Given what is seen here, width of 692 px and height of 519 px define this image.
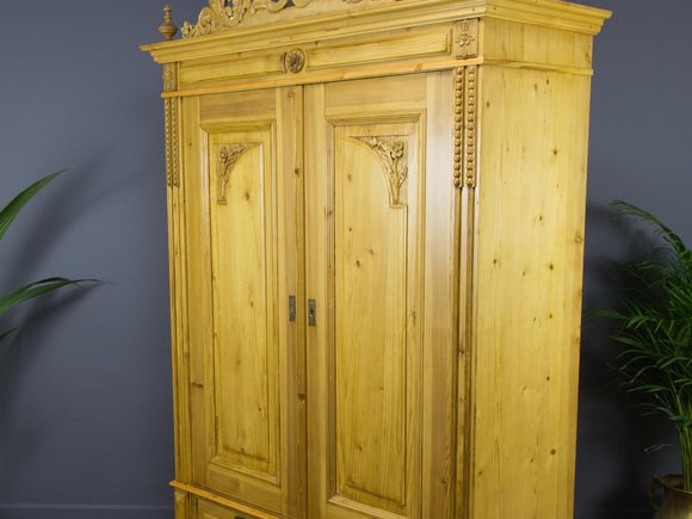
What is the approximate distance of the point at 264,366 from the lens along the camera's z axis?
295 cm

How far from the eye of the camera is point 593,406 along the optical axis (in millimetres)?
3708

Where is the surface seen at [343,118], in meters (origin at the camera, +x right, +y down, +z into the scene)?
(-0.01, -0.41, 2.63)

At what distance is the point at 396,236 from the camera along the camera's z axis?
99.9 inches

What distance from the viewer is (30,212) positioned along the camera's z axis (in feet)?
12.2

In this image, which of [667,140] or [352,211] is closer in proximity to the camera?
[352,211]

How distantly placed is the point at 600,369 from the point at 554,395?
3.76 feet

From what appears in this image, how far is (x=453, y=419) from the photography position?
2.46 metres

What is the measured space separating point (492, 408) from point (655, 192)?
62.2 inches

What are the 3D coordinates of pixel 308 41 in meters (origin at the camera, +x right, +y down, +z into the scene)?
(-0.11, -0.65, 2.70)

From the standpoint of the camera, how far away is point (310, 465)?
2829 millimetres

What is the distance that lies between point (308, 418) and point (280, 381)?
15cm

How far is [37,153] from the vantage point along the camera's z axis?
3.70m

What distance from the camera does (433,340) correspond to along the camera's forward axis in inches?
97.8

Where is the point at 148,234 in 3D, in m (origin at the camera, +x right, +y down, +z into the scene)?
(-0.82, -0.10, 3.72)

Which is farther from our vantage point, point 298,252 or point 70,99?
point 70,99

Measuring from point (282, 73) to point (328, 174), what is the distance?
14.4 inches

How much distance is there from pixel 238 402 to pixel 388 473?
0.67m

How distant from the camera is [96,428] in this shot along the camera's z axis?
379cm

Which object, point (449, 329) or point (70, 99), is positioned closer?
point (449, 329)

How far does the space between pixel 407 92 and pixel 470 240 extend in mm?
445
